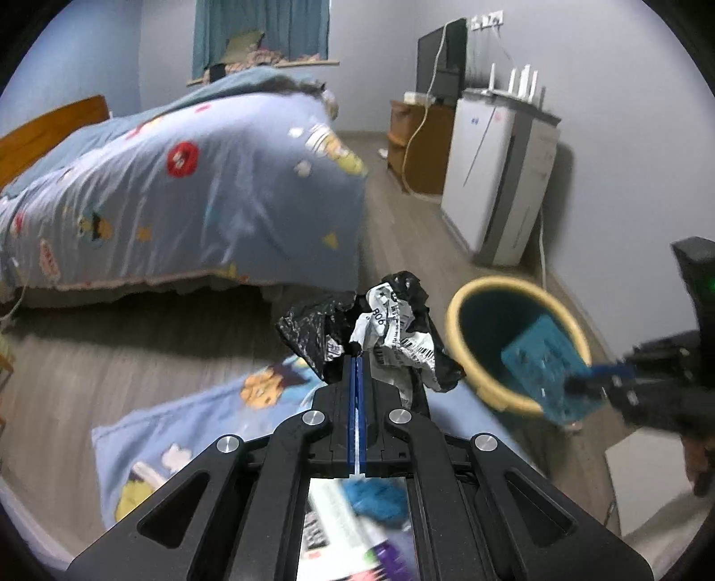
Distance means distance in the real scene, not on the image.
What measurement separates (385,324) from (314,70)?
3.050 metres

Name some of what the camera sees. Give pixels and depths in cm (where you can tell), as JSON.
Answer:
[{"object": "flat teal packet", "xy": [536, 358]}, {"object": "bin", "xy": [460, 331]}, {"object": "bed", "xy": [179, 178], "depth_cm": 41.3}, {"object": "wooden cabinet", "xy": [425, 147], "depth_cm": 122.2}, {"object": "white appliance", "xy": [492, 178], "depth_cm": 72.9}, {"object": "blue cartoon-print cloth", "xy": [179, 429], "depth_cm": 25.9}]

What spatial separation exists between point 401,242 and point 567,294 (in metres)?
0.647

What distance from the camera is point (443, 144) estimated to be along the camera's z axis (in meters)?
1.206

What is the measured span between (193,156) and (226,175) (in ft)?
0.279

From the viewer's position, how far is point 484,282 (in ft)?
1.443

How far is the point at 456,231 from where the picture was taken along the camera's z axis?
1.039 meters

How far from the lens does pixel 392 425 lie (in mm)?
77

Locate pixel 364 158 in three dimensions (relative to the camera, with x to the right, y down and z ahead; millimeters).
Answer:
(54, -1042, 1919)

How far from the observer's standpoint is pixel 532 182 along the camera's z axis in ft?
2.331

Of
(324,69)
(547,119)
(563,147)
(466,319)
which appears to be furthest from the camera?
(324,69)

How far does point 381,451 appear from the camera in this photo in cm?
7.0

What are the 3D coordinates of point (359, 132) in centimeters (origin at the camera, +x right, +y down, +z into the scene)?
(1.3, -177.8, 263.2)

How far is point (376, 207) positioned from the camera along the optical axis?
49.02 inches

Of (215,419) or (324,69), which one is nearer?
(215,419)

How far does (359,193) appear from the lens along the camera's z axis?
462 millimetres

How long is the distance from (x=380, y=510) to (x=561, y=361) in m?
0.202

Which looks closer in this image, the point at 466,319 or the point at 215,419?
the point at 215,419
